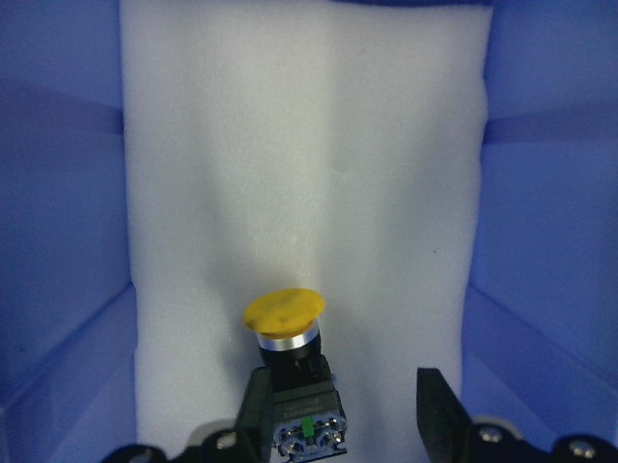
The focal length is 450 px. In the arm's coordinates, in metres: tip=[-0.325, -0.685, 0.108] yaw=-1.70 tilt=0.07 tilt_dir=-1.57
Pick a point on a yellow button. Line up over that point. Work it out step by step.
Yellow button: at (282, 313)
Where the gripper would land: (323, 325)
Gap right in the picture ≈ -0.021 m
Gap up in the picture ≈ 0.015 m
Picture right, in the arm's axes = (cos(yaw), sin(yaw)) = (cos(-1.70), sin(-1.70)) = (-0.129, -0.992)
Picture up, in the arm's axes = (-sin(yaw), cos(yaw)) = (0.992, -0.129)
Move = gap right × picture right + gap up × picture up = -0.021 × (-0.129, -0.992) + 0.015 × (0.992, -0.129) = (0.018, 0.019) m
Goal = tip + move = (-0.325, -0.685) + (0.018, 0.019) = (-0.307, -0.666) m
Length of the move = √(0.018² + 0.019²) = 0.026 m
Lined up before moving (within 0.02 m)? 0.026 ≥ 0.02, so no
